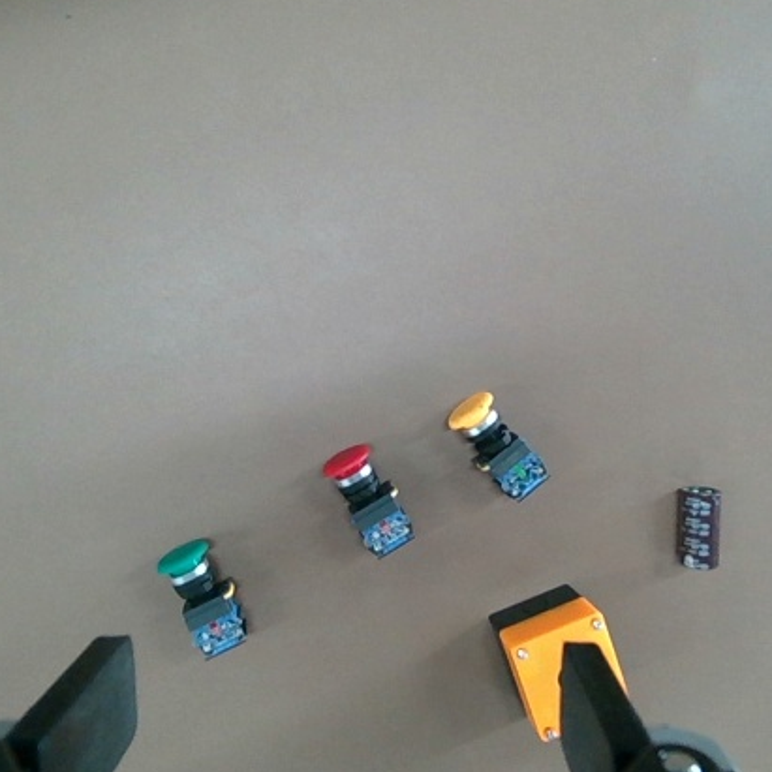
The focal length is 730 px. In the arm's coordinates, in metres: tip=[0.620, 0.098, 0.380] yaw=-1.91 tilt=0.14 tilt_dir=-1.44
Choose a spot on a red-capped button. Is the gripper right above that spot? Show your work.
Red-capped button: pixel (346, 463)
Going straight down, the gripper lands at: (318, 450)
Error right in the image ~ 0.018 m
Error up in the image ~ -0.007 m
Image right, in the arm's axes = (cos(yaw), sin(yaw)) = (cos(-1.91), sin(-1.91)) = (-0.333, -0.943)
Image up, in the arm's axes = (-sin(yaw), cos(yaw)) = (0.943, -0.333)
Move = error right * image right + error up * image up = 0.018 * (-0.333, -0.943) + (-0.007) * (0.943, -0.333) = (-0.013, -0.015) m
Target = tip + move = (0.620, 0.098) + (-0.013, -0.015) = (0.607, 0.083) m
Length of the move = sqrt((-0.013)**2 + (-0.015)**2) = 0.01985 m
Lined up (within 0.02 m)? 0.01985 < 0.02, so yes
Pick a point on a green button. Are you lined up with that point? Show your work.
Green button: pixel (186, 556)
Going straight down, the gripper lands at: (318, 450)
Error right in the image ~ -0.095 m
Error up in the image ~ -0.072 m
Image right, in the arm's axes = (cos(yaw), sin(yaw)) = (cos(-1.91), sin(-1.91)) = (-0.333, -0.943)
Image up, in the arm's axes = (-sin(yaw), cos(yaw)) = (0.943, -0.333)
Move = error right * image right + error up * image up = -0.095 * (-0.333, -0.943) + (-0.072) * (0.943, -0.333) = (-0.036, 0.114) m
Target = tip + move = (0.620, 0.098) + (-0.036, 0.114) = (0.584, 0.212) m
Length of the move = sqrt((-0.036)**2 + 0.114**2) = 0.120 m
Lined up (within 0.02 m)? 0.120 >= 0.02, so no
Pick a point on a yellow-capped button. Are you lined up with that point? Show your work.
Yellow-capped button: pixel (476, 410)
Going straight down, the gripper lands at: (318, 450)
Error right in the image ~ 0.113 m
Error up in the image ~ 0.029 m
Image right, in the arm's axes = (cos(yaw), sin(yaw)) = (cos(-1.91), sin(-1.91)) = (-0.333, -0.943)
Image up, in the arm's axes = (-sin(yaw), cos(yaw)) = (0.943, -0.333)
Move = error right * image right + error up * image up = 0.113 * (-0.333, -0.943) + 0.029 * (0.943, -0.333) = (-0.010, -0.116) m
Target = tip + move = (0.620, 0.098) + (-0.010, -0.116) = (0.610, -0.018) m
Length of the move = sqrt((-0.010)**2 + (-0.116)**2) = 0.116 m
Lined up (within 0.02 m)? 0.116 >= 0.02, so no
